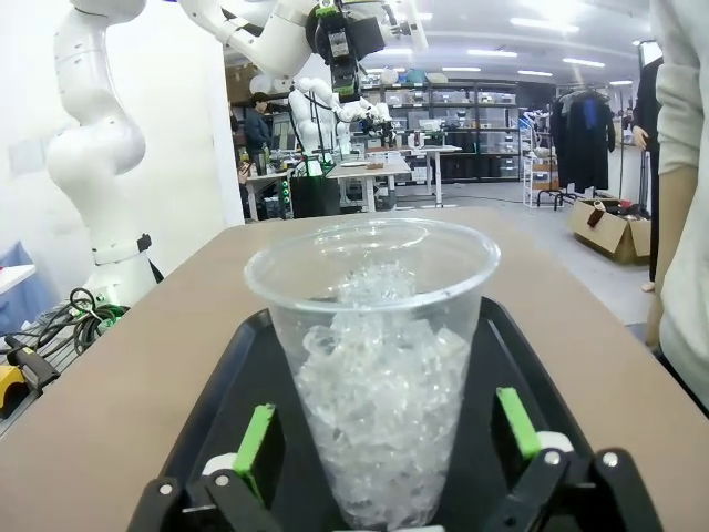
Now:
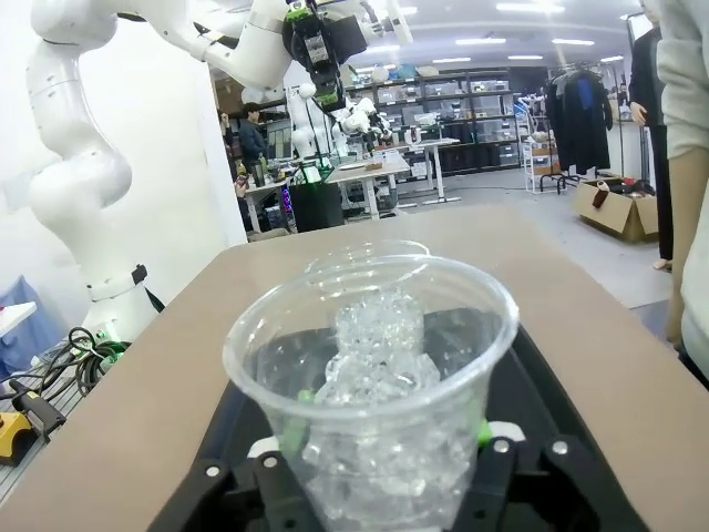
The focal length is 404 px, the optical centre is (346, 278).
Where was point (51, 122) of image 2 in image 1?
[74, 88]
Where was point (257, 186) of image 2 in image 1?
[259, 175]
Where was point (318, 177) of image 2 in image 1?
[319, 172]
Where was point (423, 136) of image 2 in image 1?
[426, 142]
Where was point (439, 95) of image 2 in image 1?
[445, 103]
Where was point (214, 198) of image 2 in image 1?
[217, 182]
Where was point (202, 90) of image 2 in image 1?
[214, 75]
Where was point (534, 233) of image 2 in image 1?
[525, 235]
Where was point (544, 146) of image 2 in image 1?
[545, 162]
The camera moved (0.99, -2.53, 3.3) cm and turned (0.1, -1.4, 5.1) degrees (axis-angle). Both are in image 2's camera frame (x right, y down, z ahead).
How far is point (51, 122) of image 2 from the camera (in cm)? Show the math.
In image 1: (74, 88)
Lens distortion: too large to triangulate
Estimated depth: about 52.6 cm
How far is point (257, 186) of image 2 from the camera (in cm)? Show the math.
In image 1: (259, 175)
Lens distortion: small
With the camera's turn undone = (259, 175) rotated by (-0.1, 1.4, -5.1) degrees = (261, 184)
Parallax in x = 261 - 257 = 4 px, too small to triangulate
Estimated depth: about 274.8 cm
